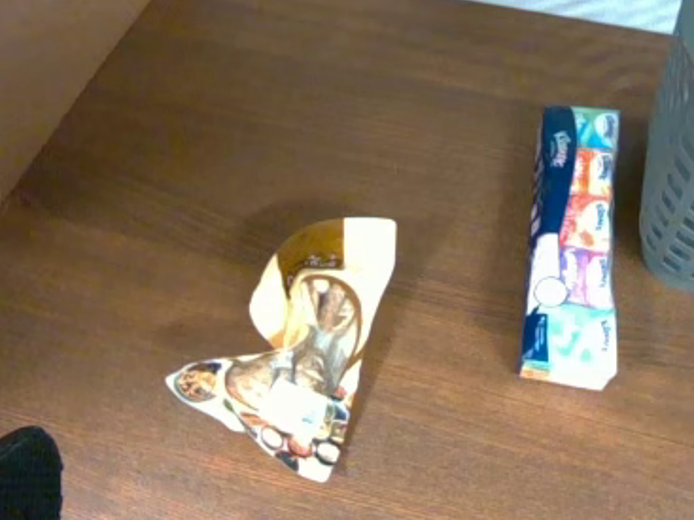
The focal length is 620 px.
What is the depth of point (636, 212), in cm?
60.5
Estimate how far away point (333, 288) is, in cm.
52.0
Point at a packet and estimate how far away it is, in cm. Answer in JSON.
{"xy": [278, 394], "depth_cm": 47.9}
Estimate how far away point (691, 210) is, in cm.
44.6
